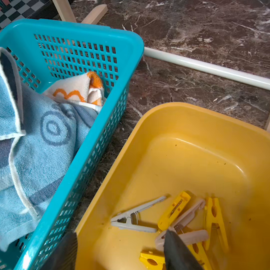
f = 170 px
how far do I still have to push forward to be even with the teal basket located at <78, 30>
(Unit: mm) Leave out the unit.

211

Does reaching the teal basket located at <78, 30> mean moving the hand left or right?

left

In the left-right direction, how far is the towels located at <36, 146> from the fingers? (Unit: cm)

10.0 to the left

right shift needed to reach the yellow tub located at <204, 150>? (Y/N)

Y

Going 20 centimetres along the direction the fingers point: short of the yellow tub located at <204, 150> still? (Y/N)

N

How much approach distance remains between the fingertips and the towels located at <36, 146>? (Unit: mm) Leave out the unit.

116

